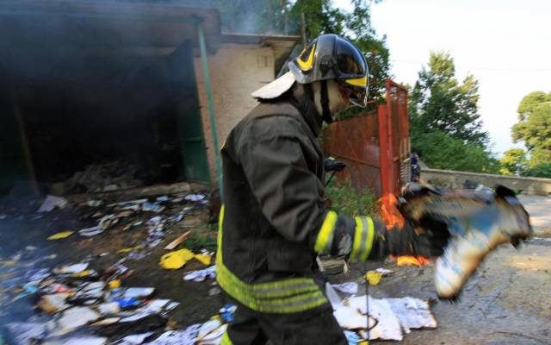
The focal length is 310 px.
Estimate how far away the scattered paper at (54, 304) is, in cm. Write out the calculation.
Edge pixels: (36, 305), (66, 301)
Actual size ≈ 26.1 cm
Size in pixels = √((66 − 36)² + (305 − 301)²) = 30 px
Depth = focal length × actual size / size in pixels = 310 × 26.1 / 30 = 269.7 cm
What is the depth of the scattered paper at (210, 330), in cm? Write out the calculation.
Edge pixels: (198, 331), (226, 327)
Actual size ≈ 21.5 cm
Size in pixels = √((226 − 198)² + (331 − 327)²) = 28 px
Depth = focal length × actual size / size in pixels = 310 × 21.5 / 28 = 238.0 cm
